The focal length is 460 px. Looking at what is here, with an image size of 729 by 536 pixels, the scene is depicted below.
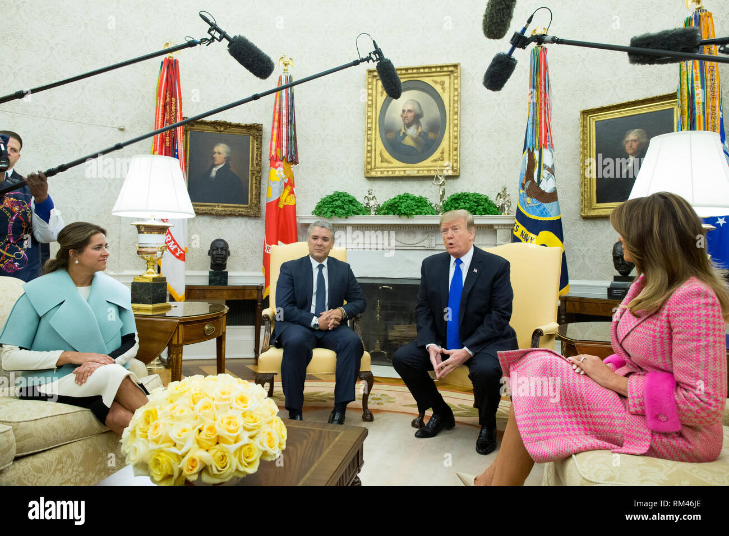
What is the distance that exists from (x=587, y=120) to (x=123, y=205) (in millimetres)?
4512

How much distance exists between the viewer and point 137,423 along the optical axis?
1276mm

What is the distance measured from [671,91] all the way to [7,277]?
5.68 metres

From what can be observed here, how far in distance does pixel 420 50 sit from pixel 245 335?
406 centimetres

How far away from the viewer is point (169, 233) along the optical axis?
195 inches

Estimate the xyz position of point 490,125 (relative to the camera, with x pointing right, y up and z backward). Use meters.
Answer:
(1.46, 1.65, -5.34)

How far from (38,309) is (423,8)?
17.1 ft

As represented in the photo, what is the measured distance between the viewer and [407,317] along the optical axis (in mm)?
5277

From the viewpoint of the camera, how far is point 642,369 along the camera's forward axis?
1.63 metres

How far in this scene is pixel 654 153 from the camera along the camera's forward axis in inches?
98.4

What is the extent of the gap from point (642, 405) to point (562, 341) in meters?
1.23

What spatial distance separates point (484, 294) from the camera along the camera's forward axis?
308 cm

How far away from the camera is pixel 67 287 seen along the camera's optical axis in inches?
87.4

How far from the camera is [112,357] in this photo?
225 centimetres

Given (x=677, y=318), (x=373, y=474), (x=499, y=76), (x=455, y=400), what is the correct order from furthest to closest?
(x=455, y=400), (x=373, y=474), (x=499, y=76), (x=677, y=318)

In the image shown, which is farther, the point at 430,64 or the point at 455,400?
the point at 430,64

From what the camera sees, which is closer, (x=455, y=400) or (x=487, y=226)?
(x=455, y=400)

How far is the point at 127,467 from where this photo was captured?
156 cm

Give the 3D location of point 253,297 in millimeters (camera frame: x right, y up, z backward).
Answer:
(-1239, -336, -5141)

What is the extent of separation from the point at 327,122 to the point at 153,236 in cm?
320

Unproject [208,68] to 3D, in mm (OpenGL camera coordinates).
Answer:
(-1916, 2454, -5656)

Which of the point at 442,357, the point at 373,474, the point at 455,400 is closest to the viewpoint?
the point at 373,474
